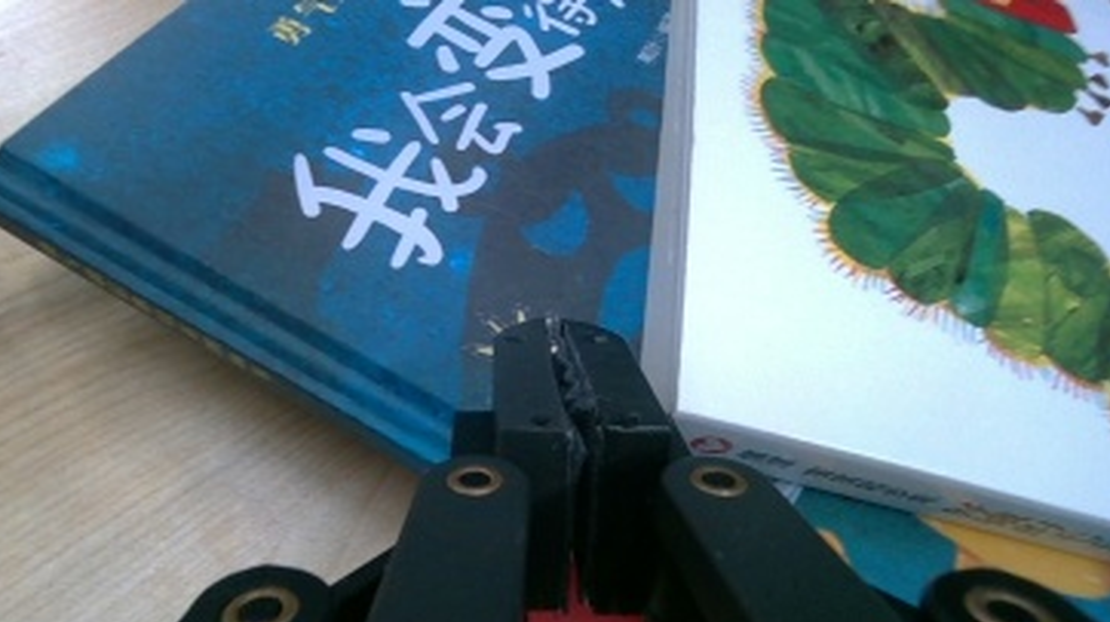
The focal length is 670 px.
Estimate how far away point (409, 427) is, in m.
0.110
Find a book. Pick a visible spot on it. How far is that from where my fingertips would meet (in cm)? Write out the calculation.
Where the fingertips would meet: at (547, 379), depth ~ 11.2 cm
Book: at (341, 176), depth ~ 12.8 cm
Ahead = object depth - fingertip depth = 12.8 - 11.2 = 1.6 cm
Right of the fingertips ~ -3.8 cm
Down from the fingertips ~ -3.9 cm
Straight-line distance = sqrt(ahead**2 + right**2 + down**2) = sqrt(1.6**2 + (-3.8)**2 + (-3.9)**2) = 5.7 cm
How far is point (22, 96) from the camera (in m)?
0.157
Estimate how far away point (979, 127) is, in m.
0.148
